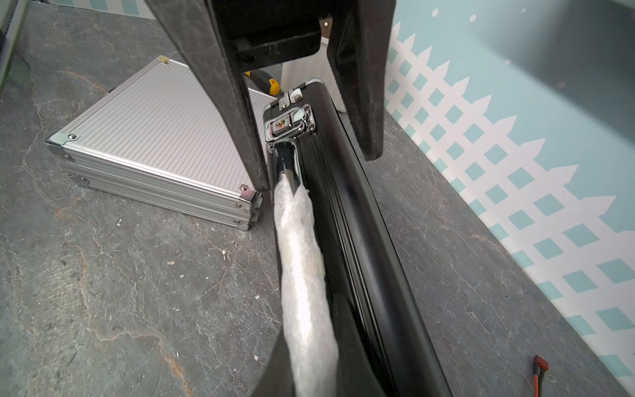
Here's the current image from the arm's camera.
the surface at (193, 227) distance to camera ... 27.5 cm
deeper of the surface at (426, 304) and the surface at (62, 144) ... The surface at (426, 304)
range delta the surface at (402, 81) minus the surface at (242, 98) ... 52.2 cm
